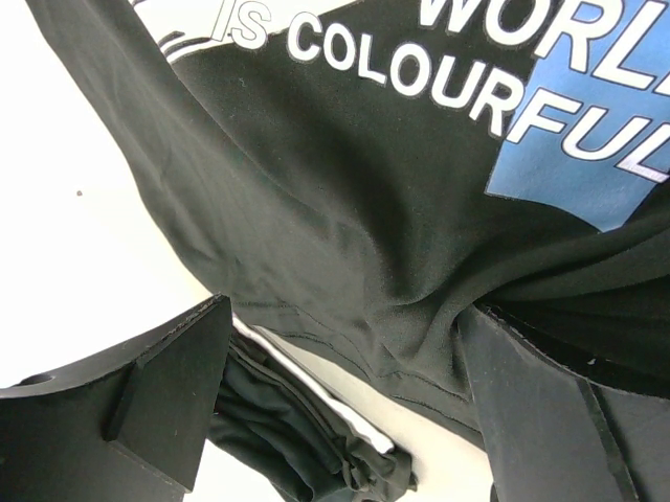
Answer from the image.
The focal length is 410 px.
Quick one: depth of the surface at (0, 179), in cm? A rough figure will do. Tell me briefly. From where the picture was taken, the surface at (0, 179) is about 29 cm away.
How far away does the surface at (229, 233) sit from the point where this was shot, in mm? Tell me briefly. The distance from the camera to the surface at (229, 233) is 247 mm.
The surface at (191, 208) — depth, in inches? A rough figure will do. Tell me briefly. The z-distance from the camera to the surface at (191, 208) is 10 in.
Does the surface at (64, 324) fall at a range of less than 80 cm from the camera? Yes
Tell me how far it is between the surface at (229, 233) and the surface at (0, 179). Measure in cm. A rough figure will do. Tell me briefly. Between the surface at (229, 233) and the surface at (0, 179), the distance is 19 cm.
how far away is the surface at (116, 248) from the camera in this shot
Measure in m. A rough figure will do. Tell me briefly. Looking through the camera, the surface at (116, 248) is about 0.39 m away.
